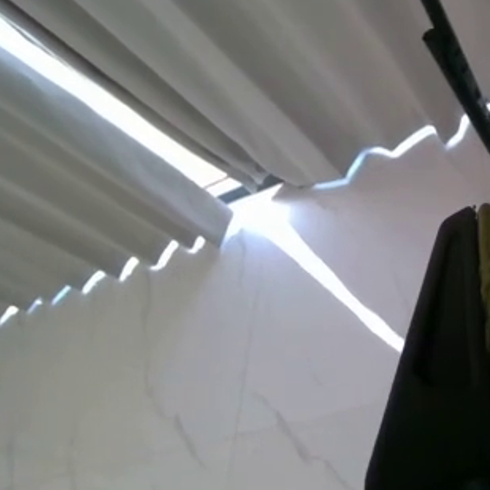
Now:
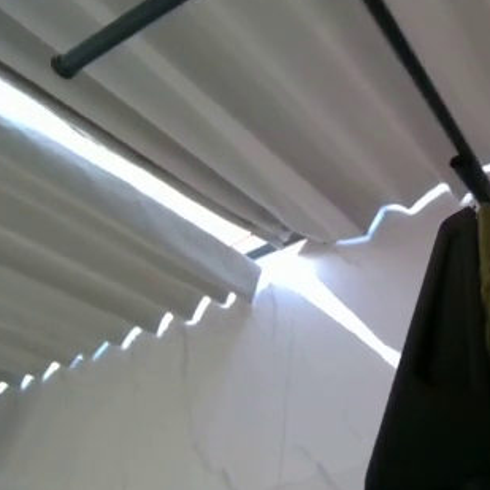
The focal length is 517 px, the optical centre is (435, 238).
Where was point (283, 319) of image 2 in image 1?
[252, 265]
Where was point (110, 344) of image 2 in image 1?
[70, 289]
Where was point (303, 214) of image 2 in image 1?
[281, 156]
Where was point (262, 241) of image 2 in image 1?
[236, 184]
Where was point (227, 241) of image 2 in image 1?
[200, 183]
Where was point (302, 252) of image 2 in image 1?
[276, 197]
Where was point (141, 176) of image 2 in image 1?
[102, 98]
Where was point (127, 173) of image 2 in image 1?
[86, 94]
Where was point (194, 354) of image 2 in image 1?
[156, 300]
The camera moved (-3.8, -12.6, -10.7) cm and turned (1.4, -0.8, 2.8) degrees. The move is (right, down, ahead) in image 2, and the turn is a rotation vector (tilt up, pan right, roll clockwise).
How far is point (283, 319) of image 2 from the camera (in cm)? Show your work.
Match in image 1: (252, 265)
Lens distortion: small
Without the rotation = (252, 265) rotated by (-1.4, 0.8, -2.8) degrees = (262, 286)
Parallax in y = 286 - 319 = -33 px
Pixels from centre = 286 - 238 = 48 px
Depth = (focal length * move down - pixels from centre * move ahead) / parallax = (517 * (-12.6) - 48 * (-10.7)) / (-33) = (-6514.2 - (-513.6)) / (-33) = -6000.6 / (-33) = 181.8 cm
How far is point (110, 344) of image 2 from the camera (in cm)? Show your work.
Match in image 1: (70, 289)
Lens distortion: too large to triangulate
Estimated depth ≈ 217.5 cm
